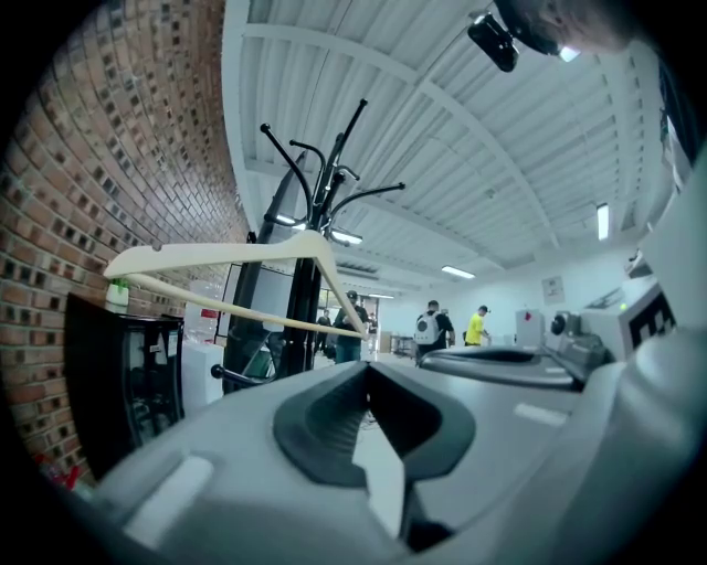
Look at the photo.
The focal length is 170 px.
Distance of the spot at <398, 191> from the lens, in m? 1.967m.
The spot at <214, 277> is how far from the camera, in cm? 141.0cm.
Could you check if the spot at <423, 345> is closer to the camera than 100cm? No.
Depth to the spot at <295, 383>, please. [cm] 7.1cm.
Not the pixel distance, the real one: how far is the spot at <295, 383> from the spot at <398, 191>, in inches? 90.6in.
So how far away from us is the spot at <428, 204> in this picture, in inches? 83.5in.
